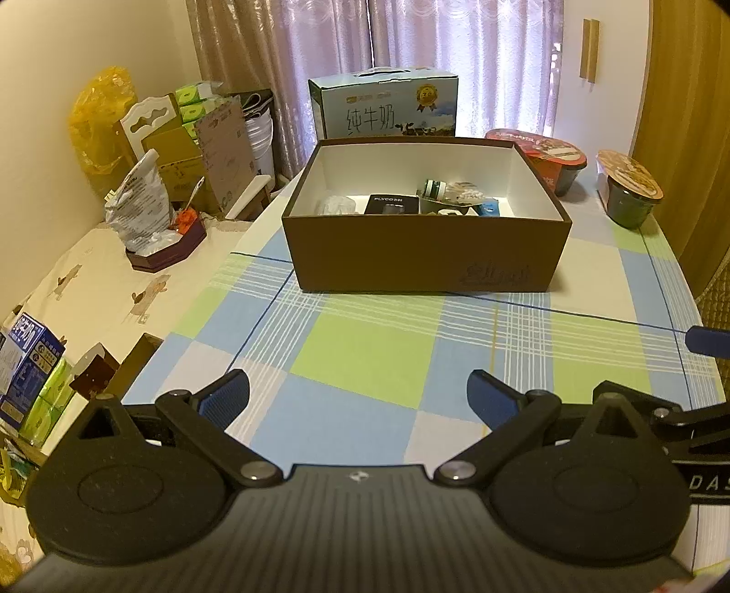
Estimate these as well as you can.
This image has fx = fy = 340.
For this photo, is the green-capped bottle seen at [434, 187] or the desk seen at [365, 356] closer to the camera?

The desk.

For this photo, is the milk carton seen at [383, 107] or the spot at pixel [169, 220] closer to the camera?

The milk carton seen at [383, 107].

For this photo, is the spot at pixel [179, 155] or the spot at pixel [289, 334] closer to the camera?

The spot at pixel [289, 334].

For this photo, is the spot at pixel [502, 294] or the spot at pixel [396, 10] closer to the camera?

The spot at pixel [502, 294].

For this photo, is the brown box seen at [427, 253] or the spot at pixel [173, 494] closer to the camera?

The spot at pixel [173, 494].

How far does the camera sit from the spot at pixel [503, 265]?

38.7 centimetres.

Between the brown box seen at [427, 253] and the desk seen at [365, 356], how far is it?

13.6 centimetres.

